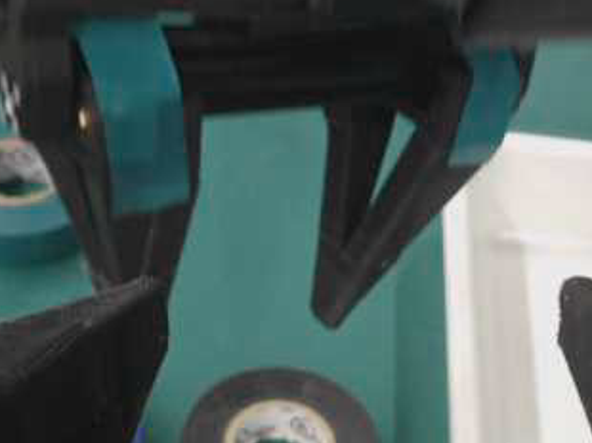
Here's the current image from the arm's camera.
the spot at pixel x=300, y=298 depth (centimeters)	47.5
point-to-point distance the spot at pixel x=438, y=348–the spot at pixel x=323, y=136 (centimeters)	12.4
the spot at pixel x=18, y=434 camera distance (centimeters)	11.0
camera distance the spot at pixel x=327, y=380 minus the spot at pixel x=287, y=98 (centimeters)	16.0
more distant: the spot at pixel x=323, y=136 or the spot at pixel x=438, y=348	spot at pixel x=323, y=136
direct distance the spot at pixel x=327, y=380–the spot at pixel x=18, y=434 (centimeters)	31.3
